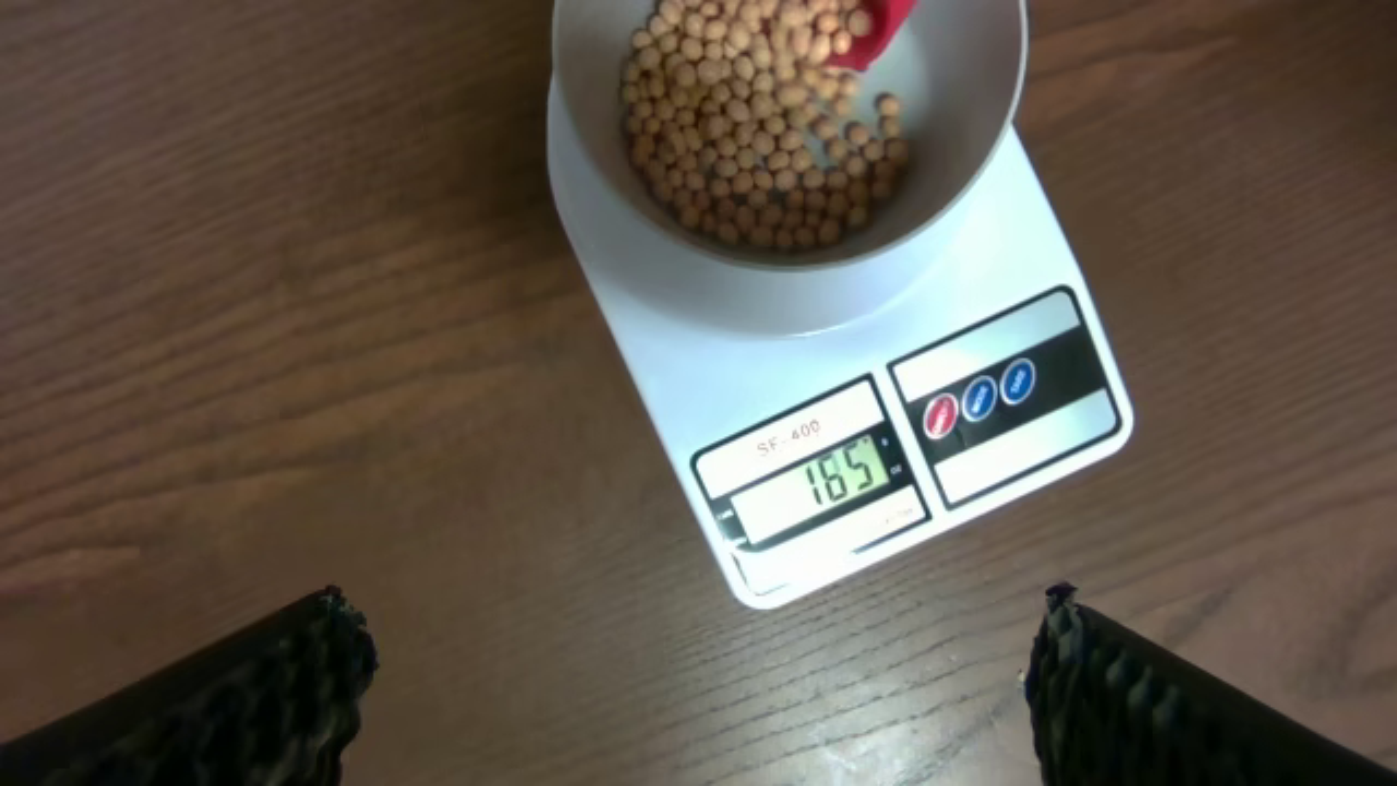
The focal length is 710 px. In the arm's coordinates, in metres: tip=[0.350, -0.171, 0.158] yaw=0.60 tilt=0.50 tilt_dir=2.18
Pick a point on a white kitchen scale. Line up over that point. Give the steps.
White kitchen scale: pixel (856, 433)
Where the gripper would land: (703, 514)
Gap right in the picture ~ 0.052 m
Gap up in the picture ~ 0.028 m
Picture right, in the arm's axes = (cos(yaw), sin(yaw)) = (cos(0.60), sin(0.60)) = (0.825, 0.565)
Picture up, in the arm's axes = (-sin(yaw), cos(yaw)) = (-0.565, 0.825)
Move = gap right * picture right + gap up * picture up = 0.052 * (0.825, 0.565) + 0.028 * (-0.565, 0.825) = (0.027, 0.052) m
Target = tip + move = (0.350, -0.171) + (0.027, 0.052) = (0.377, -0.119) m
Length of the move = sqrt(0.027**2 + 0.052**2) = 0.059 m
Lined up before moving (within 0.02 m)? 0.059 >= 0.02, so no
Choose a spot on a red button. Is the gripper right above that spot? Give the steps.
Red button: pixel (944, 411)
Where the gripper would land: (703, 514)
Gap right in the picture ~ 0.081 m
Gap up in the picture ~ 0.035 m
Picture right, in the arm's axes = (cos(yaw), sin(yaw)) = (cos(0.60), sin(0.60)) = (0.825, 0.565)
Picture up, in the arm's axes = (-sin(yaw), cos(yaw)) = (-0.565, 0.825)
Move = gap right * picture right + gap up * picture up = 0.081 * (0.825, 0.565) + 0.035 * (-0.565, 0.825) = (0.047, 0.075) m
Target = tip + move = (0.350, -0.171) + (0.047, 0.075) = (0.397, -0.096) m
Length of the move = sqrt(0.047**2 + 0.075**2) = 0.089 m
Lined up (within 0.02 m)? 0.089 >= 0.02, so no
